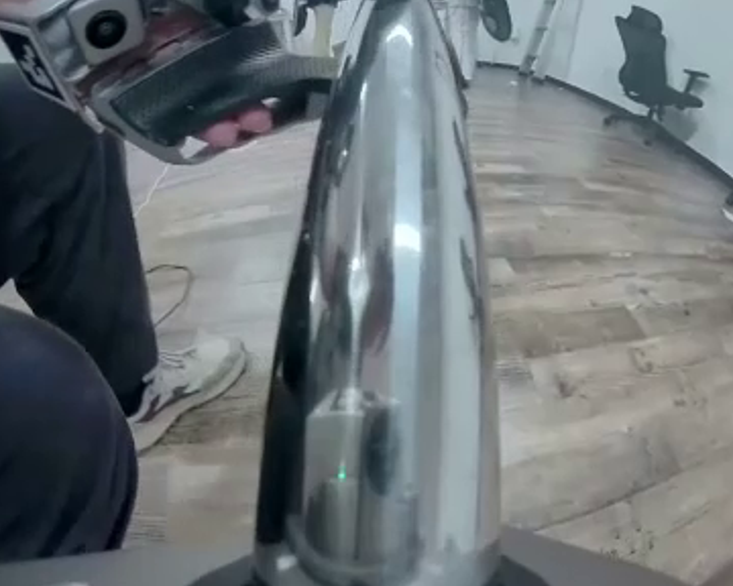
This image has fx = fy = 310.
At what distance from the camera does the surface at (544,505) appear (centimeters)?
34.1 centimetres
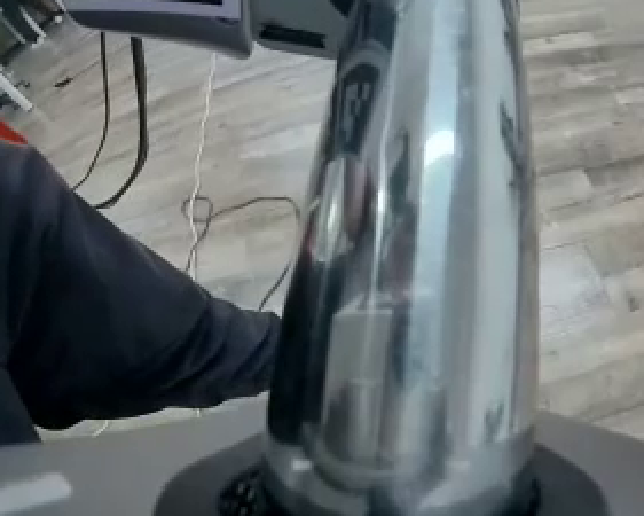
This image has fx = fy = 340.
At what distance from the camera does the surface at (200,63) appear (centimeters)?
156.9 centimetres
